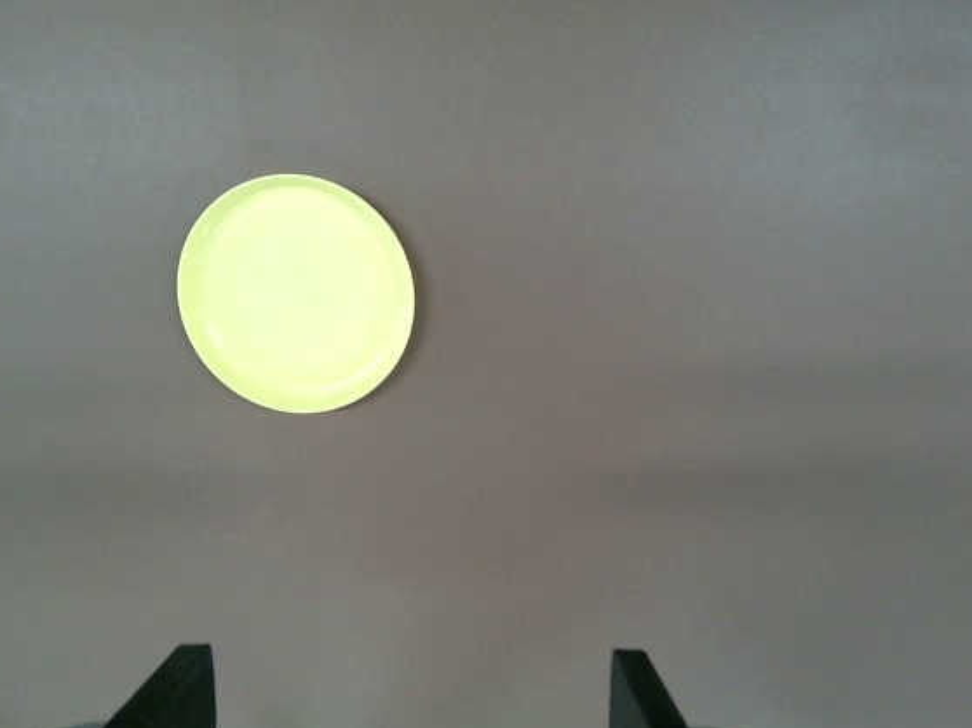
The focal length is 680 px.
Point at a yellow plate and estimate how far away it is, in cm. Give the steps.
Pixel: (295, 283)
Edge pixels: (296, 175), (296, 411)
Span in the image = 411 - 175 = 236 px
Real span ≈ 18.6 cm
Distance from the camera = focal length * real span / span in the image = 680 * 18.6 / 236 = 53.6 cm
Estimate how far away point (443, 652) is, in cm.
64.0
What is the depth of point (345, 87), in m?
0.498
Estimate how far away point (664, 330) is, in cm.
54.9
